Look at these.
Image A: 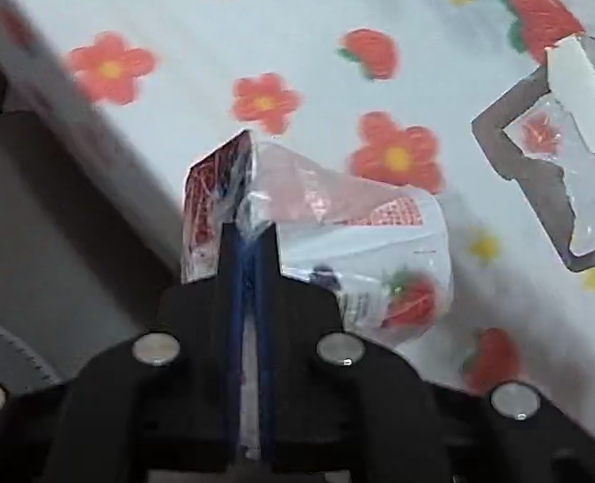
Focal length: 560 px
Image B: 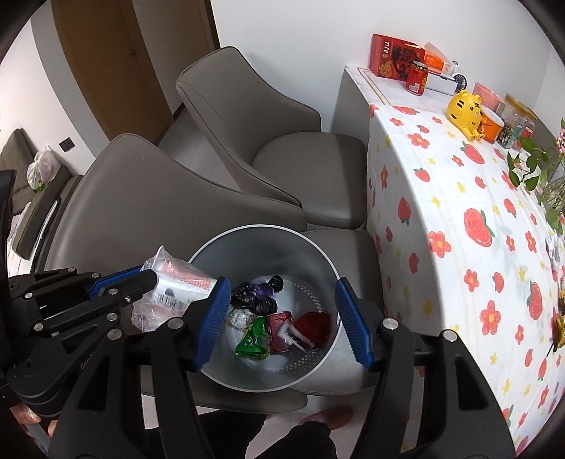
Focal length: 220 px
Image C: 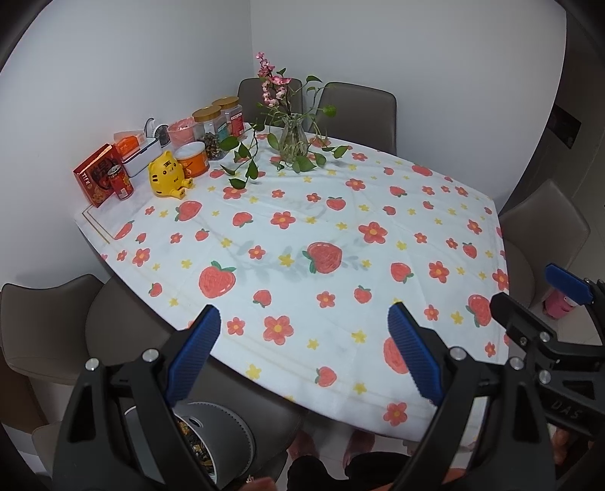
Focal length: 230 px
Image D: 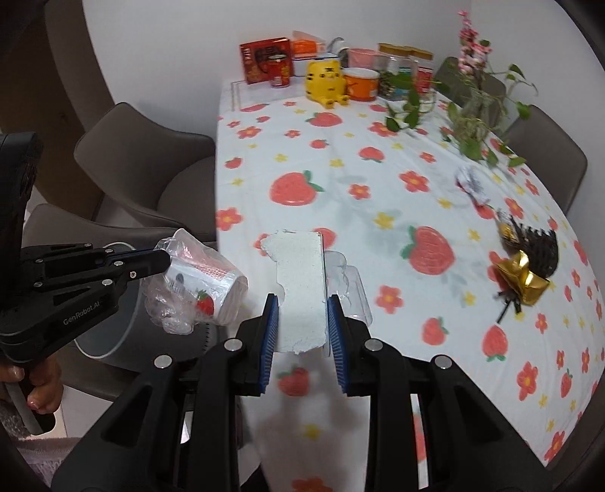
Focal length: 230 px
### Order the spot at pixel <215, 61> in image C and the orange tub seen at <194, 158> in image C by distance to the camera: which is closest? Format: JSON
{"estimate": "orange tub seen at <194, 158> in image C"}

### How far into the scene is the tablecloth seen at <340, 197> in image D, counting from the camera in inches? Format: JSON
{"estimate_in": 13.7}

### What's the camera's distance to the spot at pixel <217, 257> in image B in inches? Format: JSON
{"estimate_in": 13.0}

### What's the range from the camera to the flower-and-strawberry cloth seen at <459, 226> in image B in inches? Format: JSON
{"estimate_in": 10.6}

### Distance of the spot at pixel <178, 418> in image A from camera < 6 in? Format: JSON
{"estimate": true}

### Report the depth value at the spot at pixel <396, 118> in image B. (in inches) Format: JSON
{"estimate_in": 16.9}

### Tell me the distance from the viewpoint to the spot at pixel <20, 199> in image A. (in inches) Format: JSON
{"estimate_in": 20.0}

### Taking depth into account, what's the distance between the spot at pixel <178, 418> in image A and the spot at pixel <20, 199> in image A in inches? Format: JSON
{"estimate_in": 19.9}

